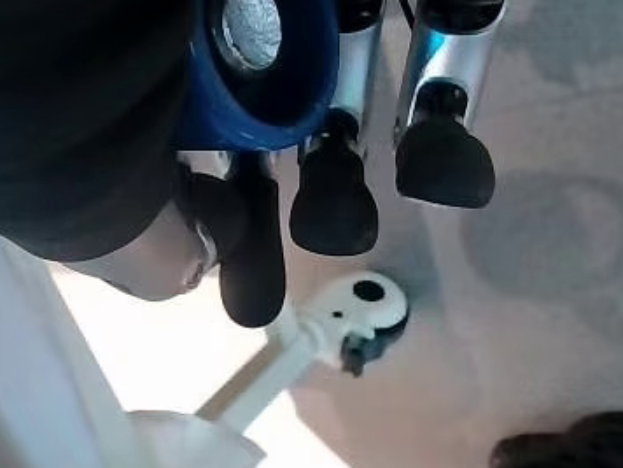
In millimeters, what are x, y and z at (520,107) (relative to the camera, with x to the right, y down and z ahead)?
(193, -117, 541)

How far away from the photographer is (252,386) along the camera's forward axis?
0.540 meters

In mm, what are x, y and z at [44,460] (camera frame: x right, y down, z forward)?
(-109, 93, 215)

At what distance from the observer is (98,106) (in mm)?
55

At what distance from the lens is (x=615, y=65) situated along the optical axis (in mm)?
486

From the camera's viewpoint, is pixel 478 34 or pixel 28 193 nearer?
pixel 28 193

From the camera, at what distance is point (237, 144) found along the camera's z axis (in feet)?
0.295

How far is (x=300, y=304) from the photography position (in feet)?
2.529

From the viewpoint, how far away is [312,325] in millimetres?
630

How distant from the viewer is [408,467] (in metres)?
0.842

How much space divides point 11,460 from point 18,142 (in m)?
0.197

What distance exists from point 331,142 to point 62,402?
0.179 m

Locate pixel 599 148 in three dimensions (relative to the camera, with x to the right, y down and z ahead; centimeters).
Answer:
(25.3, -7.5, 51.8)

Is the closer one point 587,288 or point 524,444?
point 587,288

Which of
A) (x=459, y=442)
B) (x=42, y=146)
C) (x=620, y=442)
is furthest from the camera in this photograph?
(x=459, y=442)

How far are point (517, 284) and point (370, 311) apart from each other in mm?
162

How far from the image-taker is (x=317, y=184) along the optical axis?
122 mm

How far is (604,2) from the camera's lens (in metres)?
0.473

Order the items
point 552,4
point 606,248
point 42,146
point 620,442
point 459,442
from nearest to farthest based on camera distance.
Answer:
point 42,146 < point 552,4 < point 606,248 < point 620,442 < point 459,442

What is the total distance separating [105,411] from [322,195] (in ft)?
0.652

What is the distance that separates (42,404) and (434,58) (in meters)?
0.200

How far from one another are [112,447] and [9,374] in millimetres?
77

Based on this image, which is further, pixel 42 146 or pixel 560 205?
pixel 560 205
